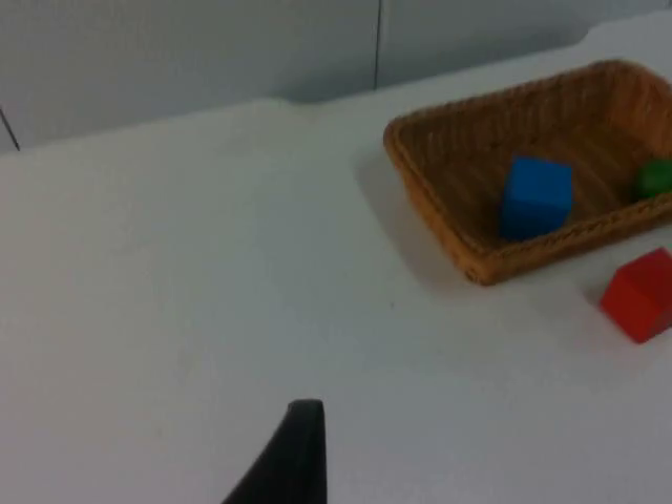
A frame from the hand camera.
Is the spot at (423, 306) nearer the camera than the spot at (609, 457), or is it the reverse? The spot at (609, 457), it seems.
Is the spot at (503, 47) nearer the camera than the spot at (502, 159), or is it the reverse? The spot at (502, 159), it seems.
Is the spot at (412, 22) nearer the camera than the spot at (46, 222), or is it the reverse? The spot at (46, 222), it seems.
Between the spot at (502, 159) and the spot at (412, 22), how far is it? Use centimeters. They're about 20.3 cm apart.
